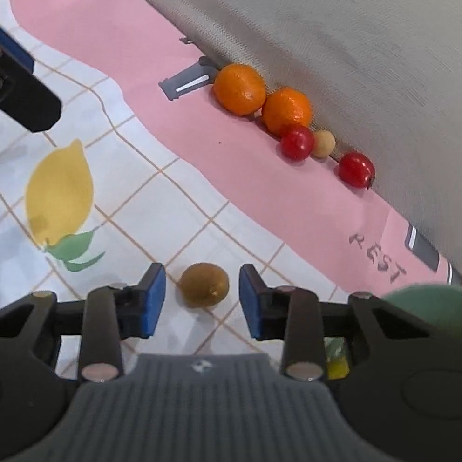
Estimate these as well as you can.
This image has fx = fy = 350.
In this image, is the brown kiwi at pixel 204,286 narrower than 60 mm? yes
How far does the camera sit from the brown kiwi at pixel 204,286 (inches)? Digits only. 7.6
